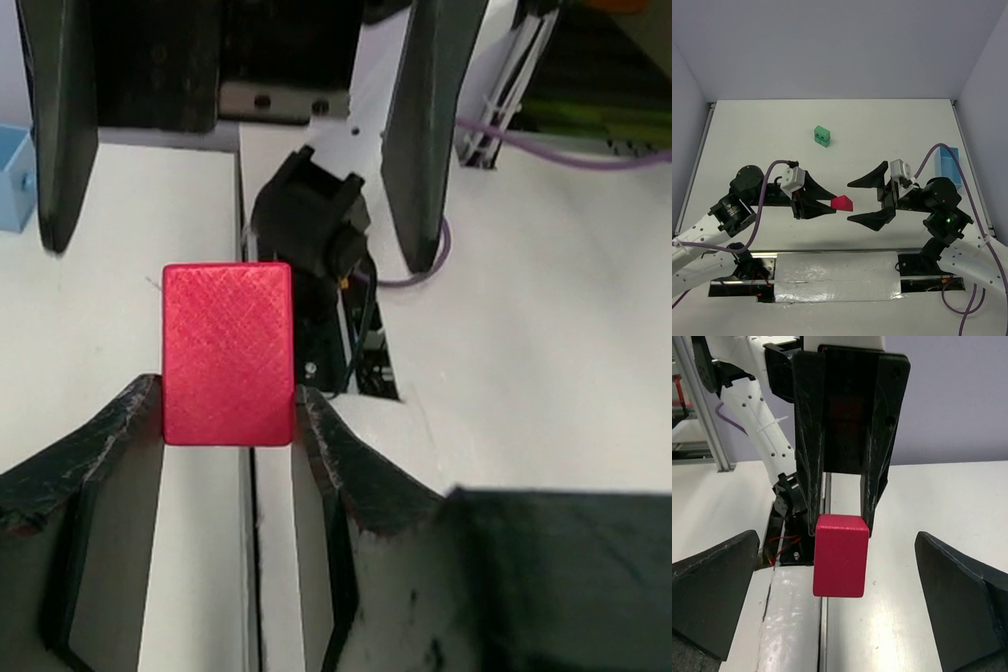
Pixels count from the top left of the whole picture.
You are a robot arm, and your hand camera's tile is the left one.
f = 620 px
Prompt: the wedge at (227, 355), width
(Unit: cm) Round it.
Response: 3 cm

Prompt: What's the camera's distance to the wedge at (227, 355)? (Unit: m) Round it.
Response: 0.14 m

